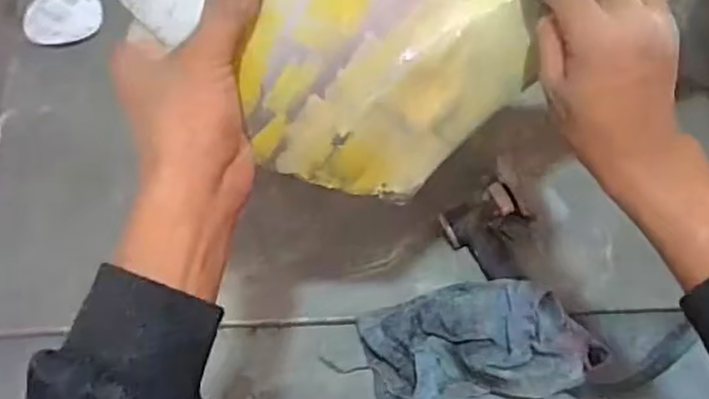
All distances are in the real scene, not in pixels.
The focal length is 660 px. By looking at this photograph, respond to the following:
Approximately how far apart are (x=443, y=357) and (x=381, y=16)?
1.388 feet

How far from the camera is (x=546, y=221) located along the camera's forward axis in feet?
2.394

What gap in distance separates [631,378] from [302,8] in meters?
0.585

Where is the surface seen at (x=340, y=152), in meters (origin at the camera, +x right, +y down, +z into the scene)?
(-0.008, -0.029, 0.411)

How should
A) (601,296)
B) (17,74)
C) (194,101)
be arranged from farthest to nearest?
(17,74), (601,296), (194,101)

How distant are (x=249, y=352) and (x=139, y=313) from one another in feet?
1.433

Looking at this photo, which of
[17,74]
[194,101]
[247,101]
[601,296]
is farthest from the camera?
[17,74]

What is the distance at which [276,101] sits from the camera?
37.7 cm

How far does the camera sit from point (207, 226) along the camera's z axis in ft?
1.088

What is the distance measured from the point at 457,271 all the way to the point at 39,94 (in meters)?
0.561

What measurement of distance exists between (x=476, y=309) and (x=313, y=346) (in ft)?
0.639

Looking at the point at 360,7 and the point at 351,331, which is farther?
the point at 351,331

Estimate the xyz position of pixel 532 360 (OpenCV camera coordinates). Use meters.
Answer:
(0.178, 0.160, 0.642)

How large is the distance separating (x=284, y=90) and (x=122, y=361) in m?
0.163

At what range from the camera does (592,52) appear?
34.6 cm

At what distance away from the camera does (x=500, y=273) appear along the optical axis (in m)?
0.724

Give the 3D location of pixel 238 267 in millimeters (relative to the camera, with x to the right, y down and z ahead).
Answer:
(-124, 75, 737)

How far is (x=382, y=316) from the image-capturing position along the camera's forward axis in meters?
0.685

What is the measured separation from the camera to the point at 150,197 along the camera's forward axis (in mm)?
318

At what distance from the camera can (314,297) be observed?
2.439 feet

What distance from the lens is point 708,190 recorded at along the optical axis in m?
0.344

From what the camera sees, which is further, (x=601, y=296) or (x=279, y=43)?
(x=601, y=296)

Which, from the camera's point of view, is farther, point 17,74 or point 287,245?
point 17,74
